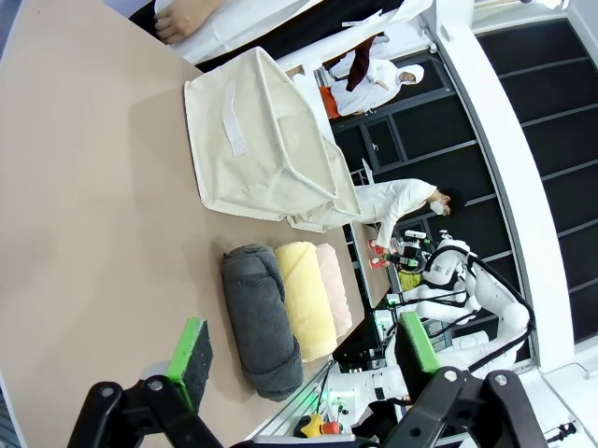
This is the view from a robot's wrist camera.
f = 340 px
- How wide does the hand have to open to take the dark grey towel at (262, 318)? Tell me briefly.
- I'd estimate 7.4cm.
